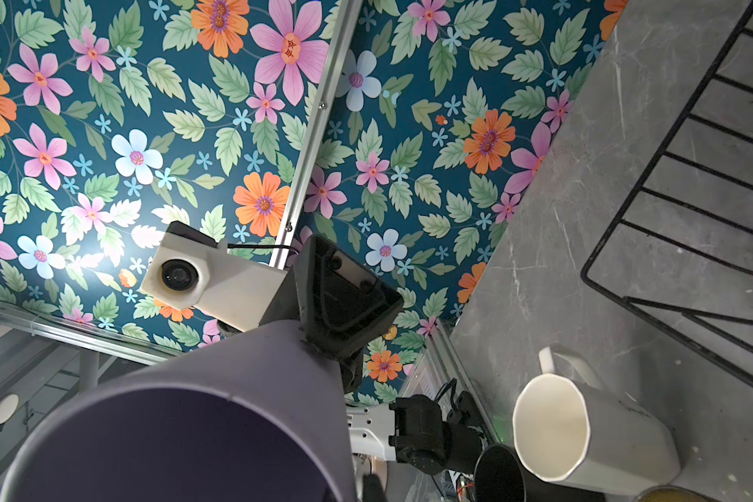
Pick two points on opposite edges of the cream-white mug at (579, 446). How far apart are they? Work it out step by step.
True size ≈ 8.8 cm
Opposite edges: (551, 481), (621, 397)
Size in pixels = sqrt((621 - 551)^2 + (481 - 397)^2) = 109 px
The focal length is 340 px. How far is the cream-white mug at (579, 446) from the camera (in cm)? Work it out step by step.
Distance from the camera = focal length * true size / size in pixels = 340 * 8.8 / 109 = 27.4 cm
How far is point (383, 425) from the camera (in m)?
0.484
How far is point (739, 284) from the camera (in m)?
0.288
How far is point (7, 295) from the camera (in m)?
0.740
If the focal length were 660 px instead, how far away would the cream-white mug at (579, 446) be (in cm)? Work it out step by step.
Distance from the camera = focal length * true size / size in pixels = 660 * 8.8 / 109 = 53.3 cm
